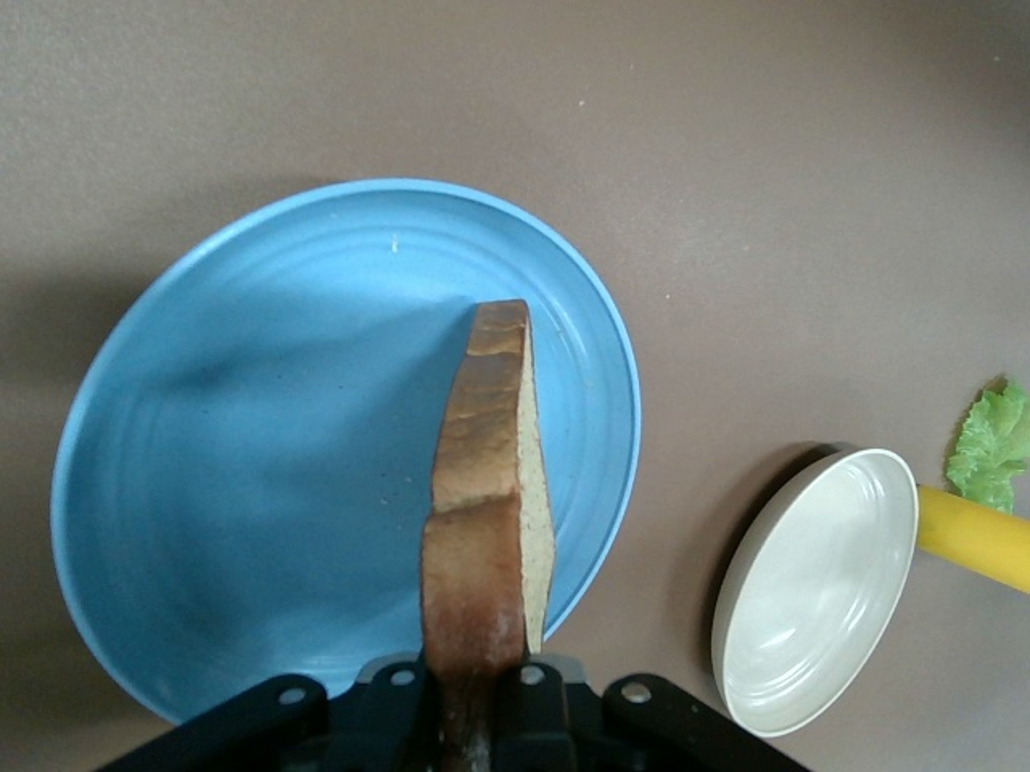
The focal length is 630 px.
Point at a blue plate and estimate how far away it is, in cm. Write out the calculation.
Position in the image: (242, 483)
Edge pixels: (49, 515), (634, 360)
Size in the image = √((634 - 49)² + (515 - 360)²) = 605 px
True size ≈ 19.7 cm
Distance = focal length × true size / size in the image = 630 × 19.7 / 605 = 20.5 cm
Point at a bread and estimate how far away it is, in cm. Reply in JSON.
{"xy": [488, 483], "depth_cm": 12.4}
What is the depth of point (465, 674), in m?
0.115
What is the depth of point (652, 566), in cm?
33.2
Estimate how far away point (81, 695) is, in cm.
19.6
